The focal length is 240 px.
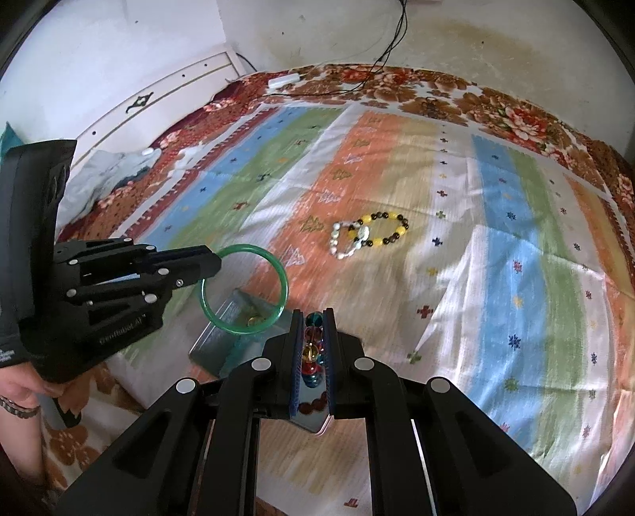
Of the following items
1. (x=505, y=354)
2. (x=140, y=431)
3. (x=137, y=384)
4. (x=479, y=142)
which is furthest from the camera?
(x=479, y=142)

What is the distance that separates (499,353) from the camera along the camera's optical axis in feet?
0.706

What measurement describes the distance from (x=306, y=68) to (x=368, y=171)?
2.755ft

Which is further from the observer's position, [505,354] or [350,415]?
[505,354]

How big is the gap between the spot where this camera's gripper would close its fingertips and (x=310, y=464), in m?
0.166

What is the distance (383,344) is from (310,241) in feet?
0.578

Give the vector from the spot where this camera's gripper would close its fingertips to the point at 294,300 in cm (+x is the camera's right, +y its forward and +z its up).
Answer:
(-2.8, 16.8, -1.3)

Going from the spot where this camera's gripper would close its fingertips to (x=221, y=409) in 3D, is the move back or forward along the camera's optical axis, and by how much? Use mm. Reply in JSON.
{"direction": "back", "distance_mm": 74}

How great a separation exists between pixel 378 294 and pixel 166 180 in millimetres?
592

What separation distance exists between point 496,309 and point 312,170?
0.400 m

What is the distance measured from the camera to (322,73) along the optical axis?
0.825m

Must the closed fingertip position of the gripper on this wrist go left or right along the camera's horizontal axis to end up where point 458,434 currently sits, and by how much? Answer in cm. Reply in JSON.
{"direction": "right", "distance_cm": 3.7}

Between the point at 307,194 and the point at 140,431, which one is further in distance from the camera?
the point at 307,194

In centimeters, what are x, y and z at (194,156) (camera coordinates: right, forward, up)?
(-34.8, 58.8, 29.5)

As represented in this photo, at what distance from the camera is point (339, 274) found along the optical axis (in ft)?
1.028

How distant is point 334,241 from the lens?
342 mm

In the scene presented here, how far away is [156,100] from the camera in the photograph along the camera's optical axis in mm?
696

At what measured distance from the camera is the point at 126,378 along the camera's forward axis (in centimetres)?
23.9

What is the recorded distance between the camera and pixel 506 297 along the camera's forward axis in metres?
0.253

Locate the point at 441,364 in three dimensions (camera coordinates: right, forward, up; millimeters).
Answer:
(132, 218, -111)

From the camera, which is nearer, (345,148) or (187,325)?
(187,325)

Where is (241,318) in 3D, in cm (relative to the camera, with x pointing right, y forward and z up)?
(-8.4, 26.1, -6.5)

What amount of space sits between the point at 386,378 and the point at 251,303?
200 mm

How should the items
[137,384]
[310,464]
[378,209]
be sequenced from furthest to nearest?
[378,209] > [137,384] > [310,464]

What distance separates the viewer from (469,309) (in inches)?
10.10

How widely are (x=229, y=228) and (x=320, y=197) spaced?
163 millimetres

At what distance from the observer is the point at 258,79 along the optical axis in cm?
87.9
